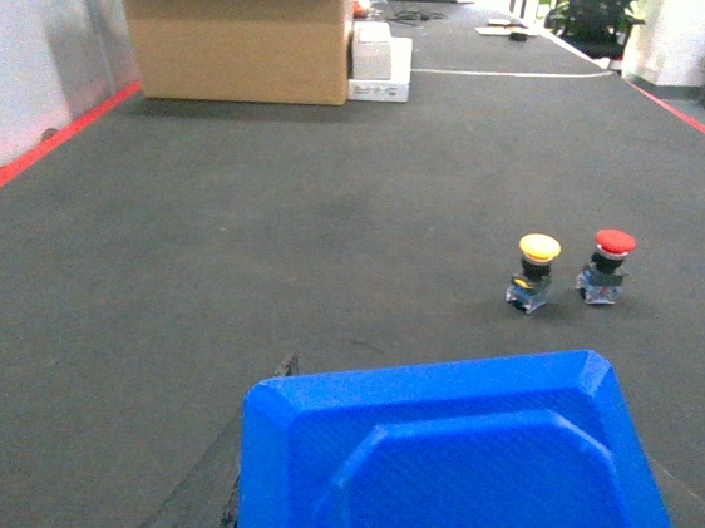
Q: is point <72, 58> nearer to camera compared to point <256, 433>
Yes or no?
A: No.
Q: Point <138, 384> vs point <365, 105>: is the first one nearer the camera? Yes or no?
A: Yes.
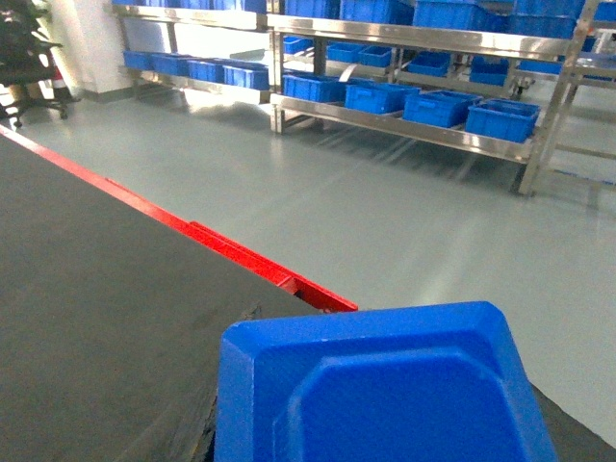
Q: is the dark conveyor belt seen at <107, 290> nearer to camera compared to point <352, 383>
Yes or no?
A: No.
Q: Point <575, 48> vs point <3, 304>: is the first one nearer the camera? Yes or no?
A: No.
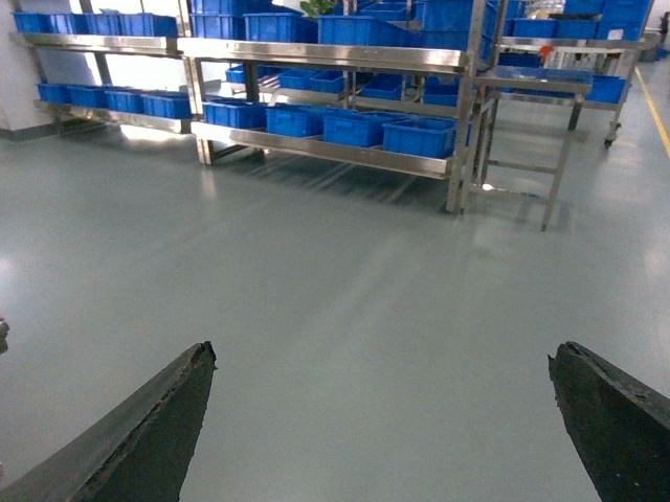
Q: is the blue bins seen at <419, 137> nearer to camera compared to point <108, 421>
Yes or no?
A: No.
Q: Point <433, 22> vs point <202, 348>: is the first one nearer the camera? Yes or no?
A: No.
